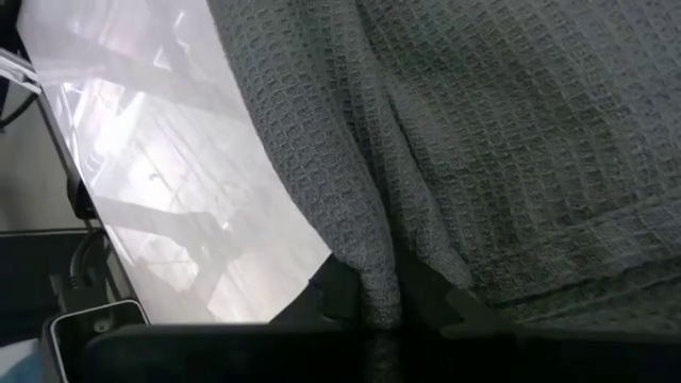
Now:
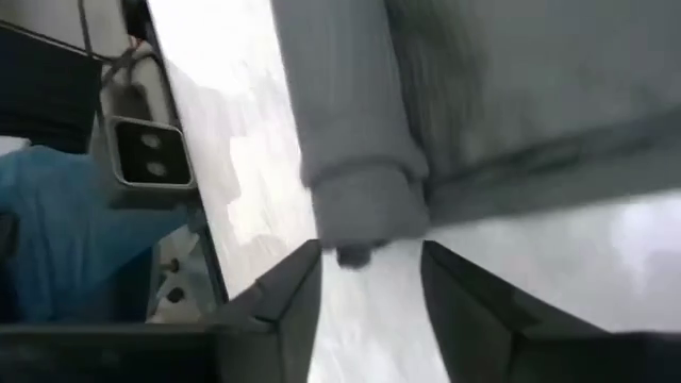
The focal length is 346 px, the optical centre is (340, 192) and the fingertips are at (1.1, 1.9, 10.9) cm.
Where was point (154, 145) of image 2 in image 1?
[106, 328]
